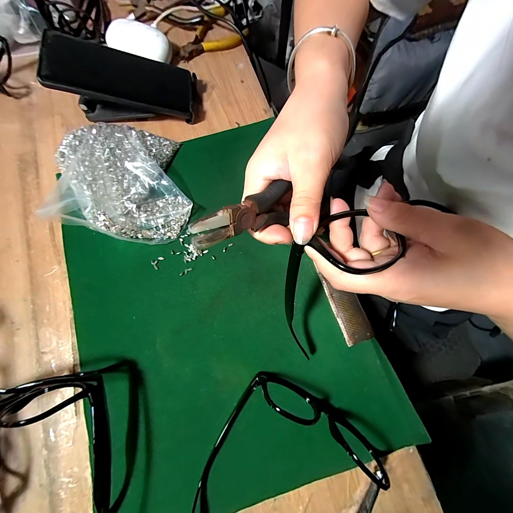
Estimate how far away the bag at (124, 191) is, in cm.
28.1
